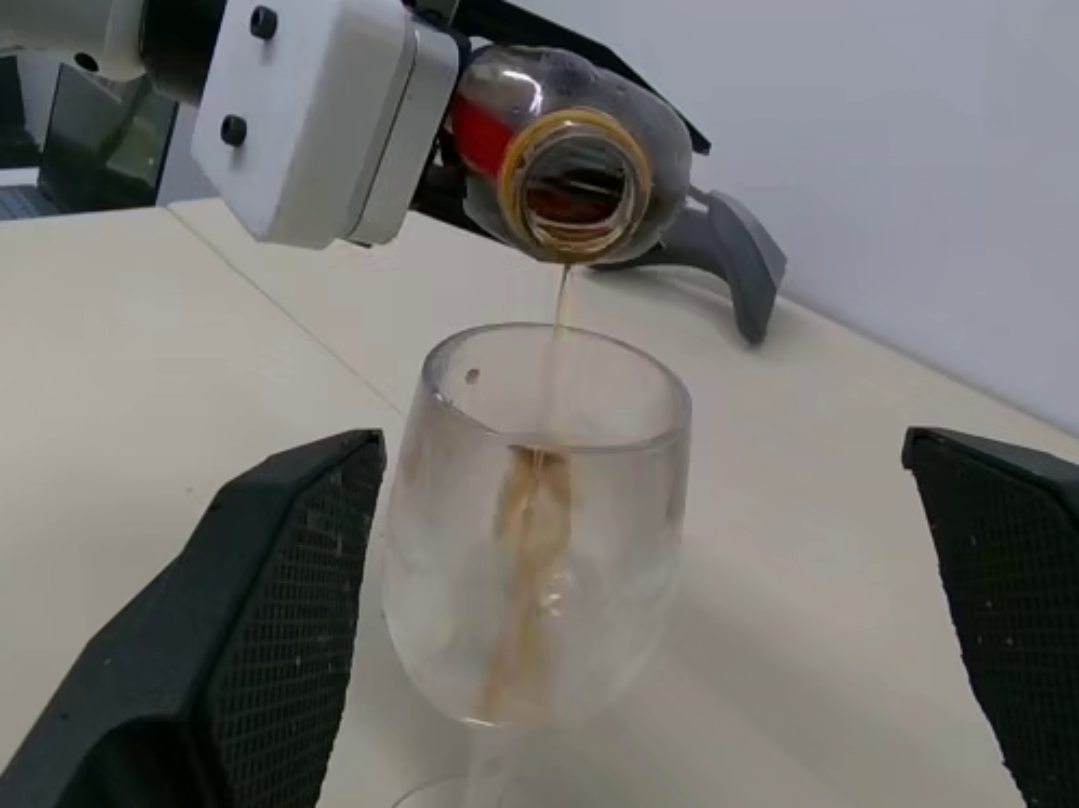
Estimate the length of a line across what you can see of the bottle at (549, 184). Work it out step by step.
True size ~ 3.8 cm
Edge pixels: (518, 247), (607, 69)
Apparent size = sqrt((607 - 518)**2 + (247 - 69)**2) = 199 px
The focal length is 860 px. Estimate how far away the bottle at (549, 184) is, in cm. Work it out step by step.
Distance from the camera = focal length * true size / apparent size = 860 * 3.8 / 199 = 16.4 cm
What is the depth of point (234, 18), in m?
0.15
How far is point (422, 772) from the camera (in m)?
0.29
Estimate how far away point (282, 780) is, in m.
0.07
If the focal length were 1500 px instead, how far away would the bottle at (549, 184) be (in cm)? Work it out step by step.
Distance from the camera = focal length * true size / apparent size = 1500 * 3.8 / 199 = 28.6 cm
